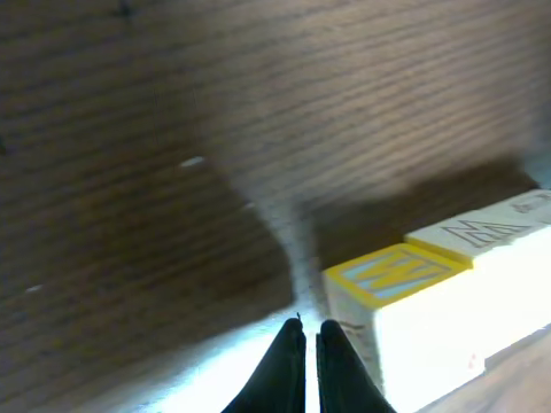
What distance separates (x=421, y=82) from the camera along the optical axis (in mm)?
109

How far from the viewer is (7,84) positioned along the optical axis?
80 mm

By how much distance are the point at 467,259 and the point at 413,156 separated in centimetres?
3.7

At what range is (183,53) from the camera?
0.291 feet

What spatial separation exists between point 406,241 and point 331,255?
2.5 centimetres

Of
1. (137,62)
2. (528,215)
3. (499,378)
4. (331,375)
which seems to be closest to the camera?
(331,375)

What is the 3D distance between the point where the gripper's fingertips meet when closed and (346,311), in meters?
0.012

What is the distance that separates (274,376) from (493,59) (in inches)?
4.67

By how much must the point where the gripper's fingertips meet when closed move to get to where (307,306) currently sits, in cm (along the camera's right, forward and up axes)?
(0.1, 1.3, 0.5)

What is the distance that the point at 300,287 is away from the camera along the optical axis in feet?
0.350

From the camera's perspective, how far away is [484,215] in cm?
11.5

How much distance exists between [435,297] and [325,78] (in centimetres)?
6.3

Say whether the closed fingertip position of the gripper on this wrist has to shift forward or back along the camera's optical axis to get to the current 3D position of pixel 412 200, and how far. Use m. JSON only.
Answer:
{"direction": "forward", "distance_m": 0.019}

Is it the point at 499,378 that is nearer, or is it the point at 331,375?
the point at 331,375

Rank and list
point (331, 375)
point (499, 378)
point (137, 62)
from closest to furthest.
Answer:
1. point (331, 375)
2. point (137, 62)
3. point (499, 378)

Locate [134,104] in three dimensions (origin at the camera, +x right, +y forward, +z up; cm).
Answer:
(-3.1, 8.7, 2.3)

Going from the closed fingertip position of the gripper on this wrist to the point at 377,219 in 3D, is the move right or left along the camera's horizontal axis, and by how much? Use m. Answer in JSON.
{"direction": "right", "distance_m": 0.023}

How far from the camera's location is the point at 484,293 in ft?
0.296

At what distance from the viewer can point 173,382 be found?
0.326 ft

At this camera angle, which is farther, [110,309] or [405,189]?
[405,189]

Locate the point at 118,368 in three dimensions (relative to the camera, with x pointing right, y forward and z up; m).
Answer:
(-0.038, 0.095, -0.040)

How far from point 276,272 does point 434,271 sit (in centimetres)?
4.2

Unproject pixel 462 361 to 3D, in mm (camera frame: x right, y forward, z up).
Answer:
(47, 90, -40)

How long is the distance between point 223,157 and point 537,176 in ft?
0.385

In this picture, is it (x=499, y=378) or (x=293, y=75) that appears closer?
(x=293, y=75)

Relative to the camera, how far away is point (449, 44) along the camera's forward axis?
11.1cm

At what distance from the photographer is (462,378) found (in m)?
0.090
